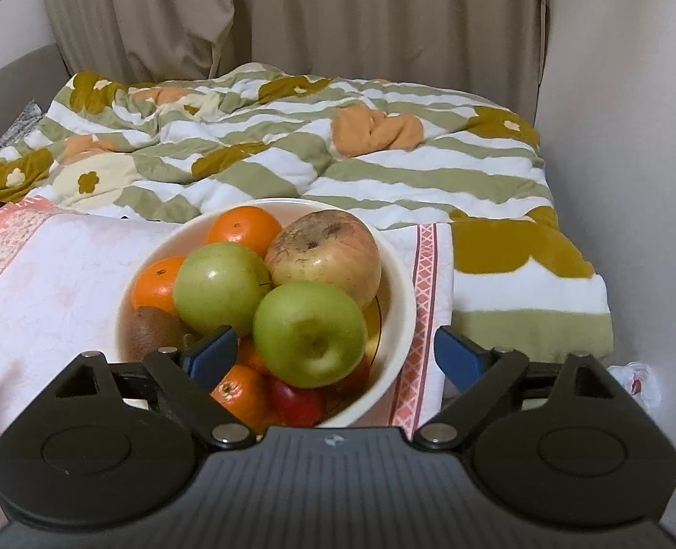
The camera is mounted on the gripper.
Input: Distance of the surface at column 141, row 245 from the lens?
Output: about 29.8cm
Input: Distance of the surface at column 254, row 297 from the lens?
Output: about 17.4cm
Input: Distance of the surface at column 548, row 353 from the lens?
Output: about 33.6cm
